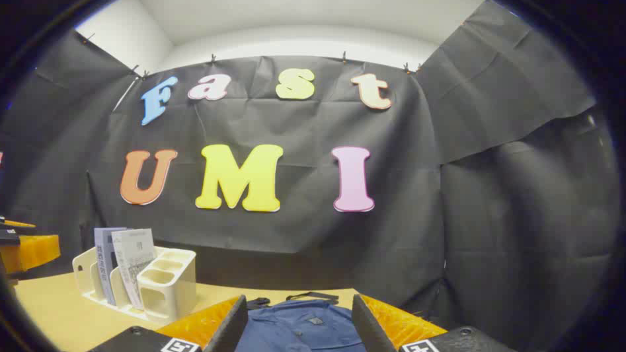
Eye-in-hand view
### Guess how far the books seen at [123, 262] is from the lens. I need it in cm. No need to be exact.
34 centimetres.

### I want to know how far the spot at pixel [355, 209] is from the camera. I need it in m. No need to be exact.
0.80 metres.

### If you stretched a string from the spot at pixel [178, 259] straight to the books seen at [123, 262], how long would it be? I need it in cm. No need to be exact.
18 centimetres.

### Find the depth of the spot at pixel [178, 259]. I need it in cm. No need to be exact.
49 centimetres.

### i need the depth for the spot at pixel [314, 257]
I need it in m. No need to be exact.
0.77 metres.

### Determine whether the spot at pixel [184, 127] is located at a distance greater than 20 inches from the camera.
Yes.

